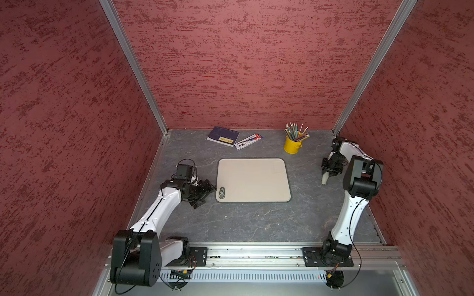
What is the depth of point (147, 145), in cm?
106.0
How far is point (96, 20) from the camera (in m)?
0.687
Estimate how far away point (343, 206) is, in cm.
65.3
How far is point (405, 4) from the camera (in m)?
0.708
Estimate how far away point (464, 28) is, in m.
0.548
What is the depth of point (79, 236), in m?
0.620
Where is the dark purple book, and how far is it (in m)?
(221, 136), 1.182 m
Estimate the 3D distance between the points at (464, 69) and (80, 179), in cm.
129.1
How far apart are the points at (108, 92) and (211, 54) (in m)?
0.481
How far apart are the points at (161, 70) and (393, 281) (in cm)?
142.2
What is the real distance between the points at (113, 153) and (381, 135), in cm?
124.3
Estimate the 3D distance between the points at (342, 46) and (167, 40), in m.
0.825
